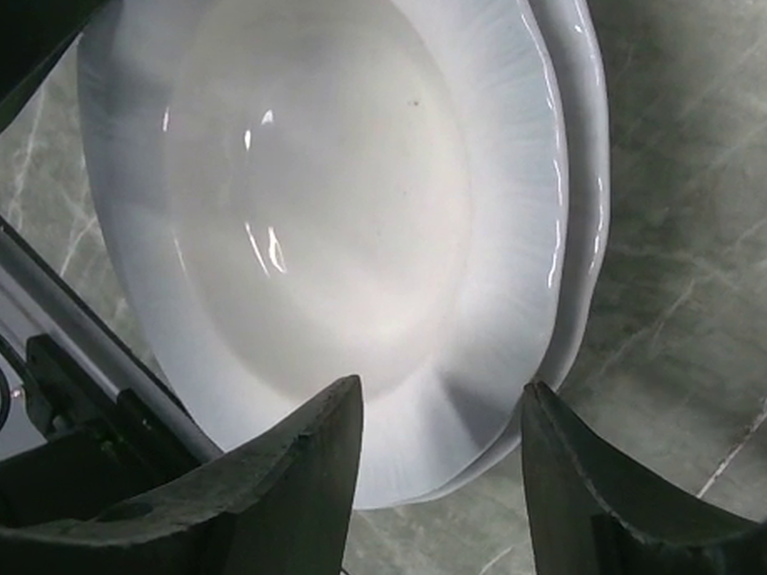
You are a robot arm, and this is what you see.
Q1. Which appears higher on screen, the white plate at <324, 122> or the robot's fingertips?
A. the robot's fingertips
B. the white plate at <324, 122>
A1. B

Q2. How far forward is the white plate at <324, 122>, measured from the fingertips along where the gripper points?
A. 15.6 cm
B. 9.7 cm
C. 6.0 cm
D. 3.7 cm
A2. B

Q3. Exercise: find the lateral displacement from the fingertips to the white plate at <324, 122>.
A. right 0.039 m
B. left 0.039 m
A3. B

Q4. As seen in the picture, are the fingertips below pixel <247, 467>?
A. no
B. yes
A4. A

